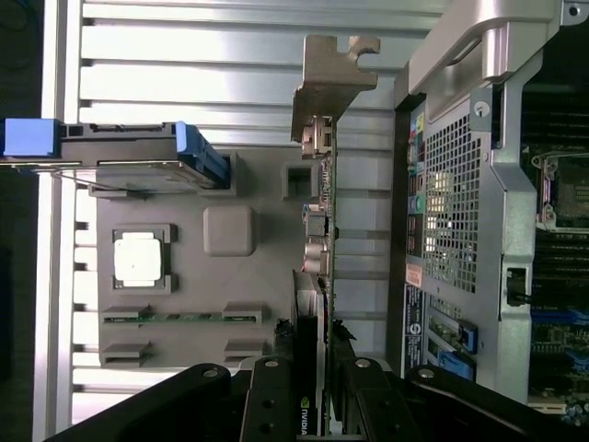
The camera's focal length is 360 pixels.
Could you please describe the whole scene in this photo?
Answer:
The camera looks down on a grey holder tray with computer parts in it, including a square processor, a memory stick and a drive caddy with blue ends, all on a ribbed metallic surface. A dark gripper at the bottom is at a graphics card with a metal bracket, which stands edge-on to the camera. To the right is an open metal computer chassis with a perforated panel and circuit boards inside.
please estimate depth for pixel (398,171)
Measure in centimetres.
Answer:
33.5 cm.
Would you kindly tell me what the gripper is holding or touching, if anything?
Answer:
The gripper appears to be holding a graphics card with NVIDIA lettering on it.
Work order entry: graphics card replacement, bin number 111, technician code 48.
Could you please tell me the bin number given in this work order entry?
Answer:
Bin number 111.
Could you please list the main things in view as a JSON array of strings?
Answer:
["graphics card", "robot gripper", "grey holder tray", "processor", "memory stick", "drive caddy with blue ends", "metal computer chassis", "ribbed metallic surface"]
